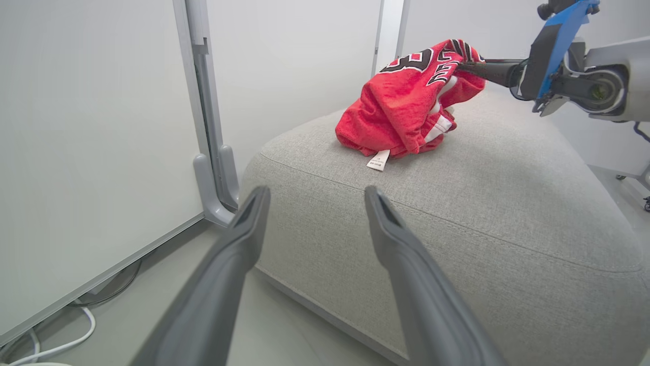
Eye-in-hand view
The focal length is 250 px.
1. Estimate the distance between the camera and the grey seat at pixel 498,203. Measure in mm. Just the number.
274
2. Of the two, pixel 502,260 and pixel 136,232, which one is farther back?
pixel 136,232
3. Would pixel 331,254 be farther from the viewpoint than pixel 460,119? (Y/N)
N.
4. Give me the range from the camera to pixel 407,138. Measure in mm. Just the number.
314
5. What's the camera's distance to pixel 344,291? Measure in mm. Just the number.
357
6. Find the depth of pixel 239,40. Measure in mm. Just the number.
619
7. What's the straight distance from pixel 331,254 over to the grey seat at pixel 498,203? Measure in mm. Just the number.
214
